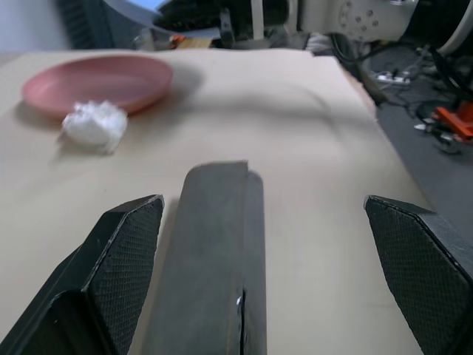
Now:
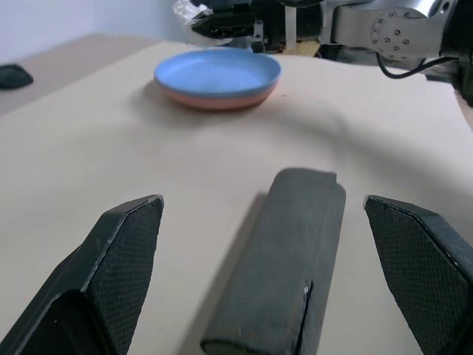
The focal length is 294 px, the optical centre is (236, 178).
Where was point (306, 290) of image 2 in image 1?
[239, 301]
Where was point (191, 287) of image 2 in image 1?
hidden
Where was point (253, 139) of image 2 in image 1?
[155, 144]
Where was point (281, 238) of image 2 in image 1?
[201, 248]
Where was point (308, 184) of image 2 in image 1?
[220, 180]
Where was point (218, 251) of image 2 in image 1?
hidden
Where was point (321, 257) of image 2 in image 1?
[249, 256]
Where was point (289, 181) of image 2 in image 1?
[199, 180]
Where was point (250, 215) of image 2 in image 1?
[166, 229]
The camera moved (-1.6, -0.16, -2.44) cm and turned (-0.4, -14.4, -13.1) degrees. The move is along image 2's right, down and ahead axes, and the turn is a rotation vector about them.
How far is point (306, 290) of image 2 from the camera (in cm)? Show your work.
In image 1: (239, 301)
Lens distortion: small
Corrected for the turn = (239, 301) rotated by (0.4, 14.4, 13.1) degrees = (285, 307)
Disparity in x = 285 - 306 = -21 px
Pixels from centre = 285 - 236 = 49 px
Depth = (focal length * move right - pixels from centre * move ahead) / disparity = (294 * (-1.6) - 49 * (-2.44)) / (-21) = (-470.4 - (-119.56)) / (-21) = -350.84 / (-21) = 16.7 cm
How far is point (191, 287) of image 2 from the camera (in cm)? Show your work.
In image 1: hidden, so can't triangulate
Depth: about 20.2 cm
